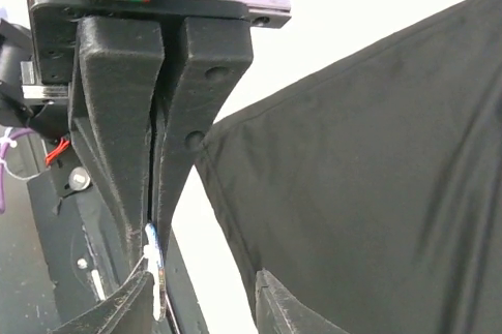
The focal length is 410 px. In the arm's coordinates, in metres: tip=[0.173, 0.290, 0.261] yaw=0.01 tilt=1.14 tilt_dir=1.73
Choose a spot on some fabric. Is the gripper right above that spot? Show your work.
Fabric: at (379, 182)
Where the gripper would land: (296, 307)
Offset right in the picture ≈ 0.082 m
Offset up in the picture ≈ 0.111 m
Picture right, in the arm's axes = (cos(yaw), sin(yaw)) = (cos(0.01), sin(0.01)) = (1.000, 0.010)
Picture up, in the arm's axes = (-sin(yaw), cos(yaw)) = (-0.010, 1.000)
Move = offset right × picture right + offset up × picture up = 0.082 × (1.000, 0.010) + 0.111 × (-0.010, 1.000) = (0.081, 0.112) m
New position = tip + move = (0.173, 0.290) + (0.081, 0.112) = (0.254, 0.402) m
Distance to move = √(0.081² + 0.112²) = 0.138 m
Lined up (within 0.02 m)? 0.138 ≥ 0.02, so no
